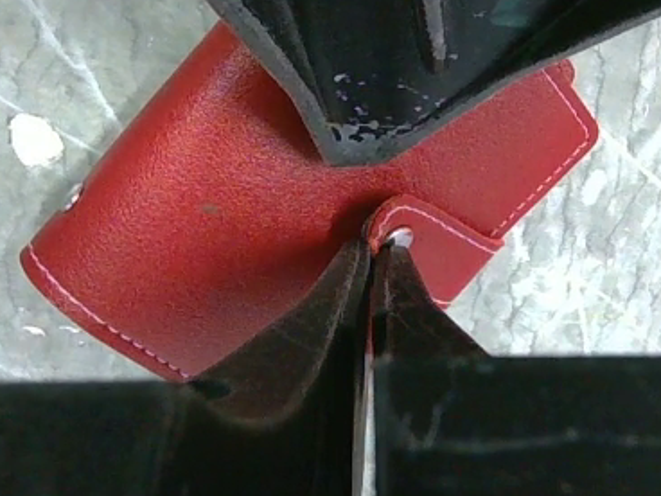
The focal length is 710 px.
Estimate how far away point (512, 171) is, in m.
0.160
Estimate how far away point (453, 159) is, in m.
0.155
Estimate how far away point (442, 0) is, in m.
0.092
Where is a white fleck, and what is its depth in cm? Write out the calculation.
Position in the image: (36, 142)
Edge pixels: (36, 115), (36, 166)
Size in pixels = 166 - 115 = 51 px
Physical size ~ 1.0 cm
Distance from the camera = focal length * physical size / size in pixels = 710 * 1.0 / 51 = 13.9 cm
